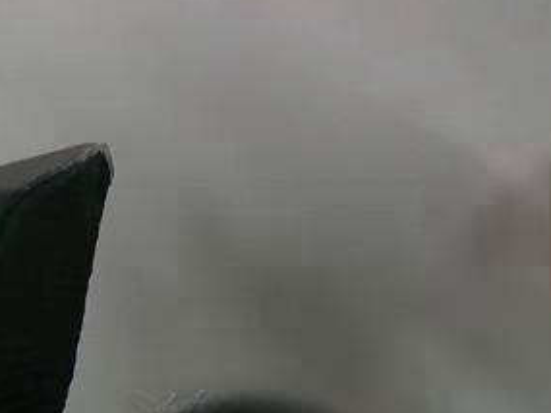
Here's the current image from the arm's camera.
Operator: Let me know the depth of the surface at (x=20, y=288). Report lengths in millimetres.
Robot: Roughly 73 millimetres
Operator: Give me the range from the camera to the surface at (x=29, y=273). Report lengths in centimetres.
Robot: Roughly 7.5 centimetres
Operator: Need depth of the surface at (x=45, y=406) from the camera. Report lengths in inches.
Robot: Roughly 3.2 inches
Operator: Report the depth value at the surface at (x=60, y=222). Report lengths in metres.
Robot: Roughly 0.084 metres
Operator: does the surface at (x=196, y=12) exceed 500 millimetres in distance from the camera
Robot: No
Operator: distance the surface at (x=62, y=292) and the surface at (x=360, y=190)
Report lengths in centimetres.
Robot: Roughly 10.6 centimetres
